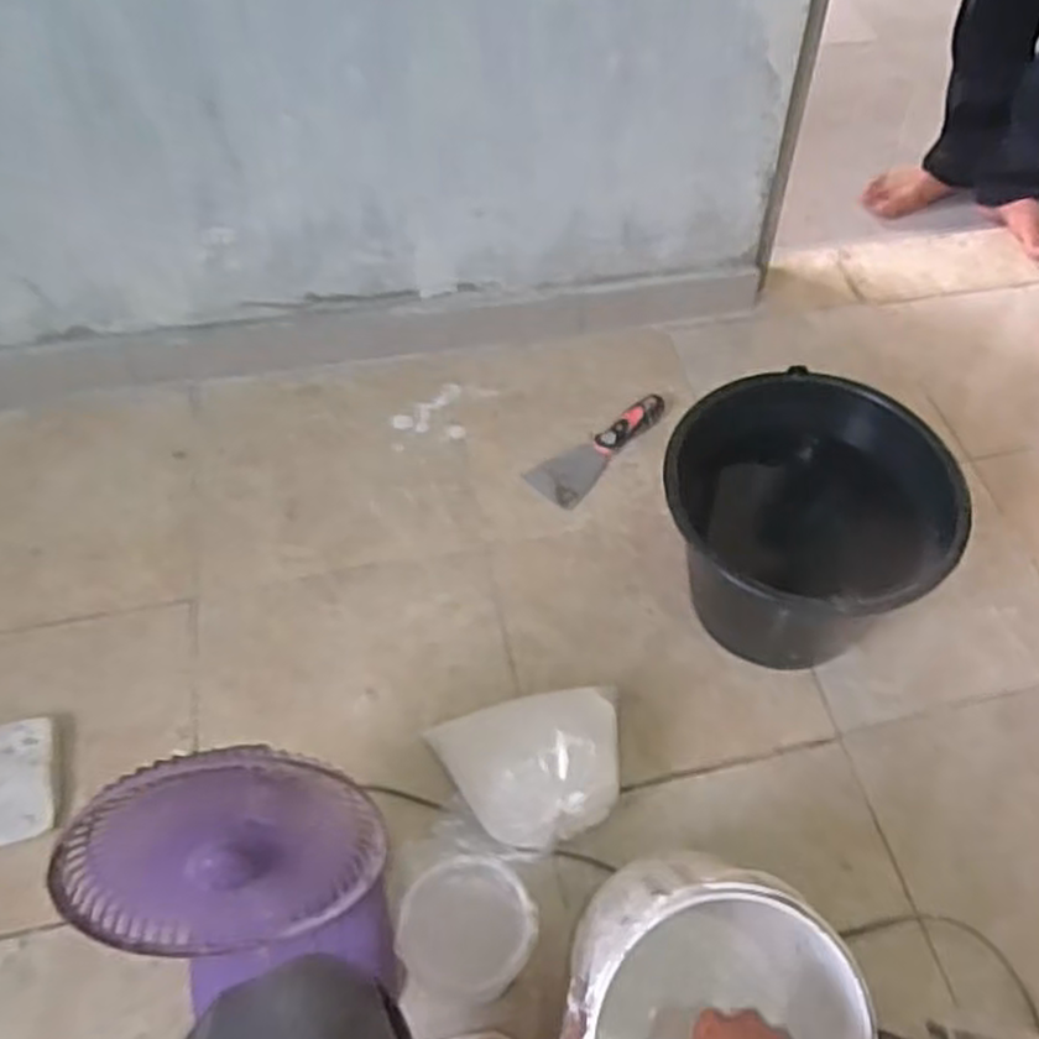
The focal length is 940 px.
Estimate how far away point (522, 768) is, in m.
0.792
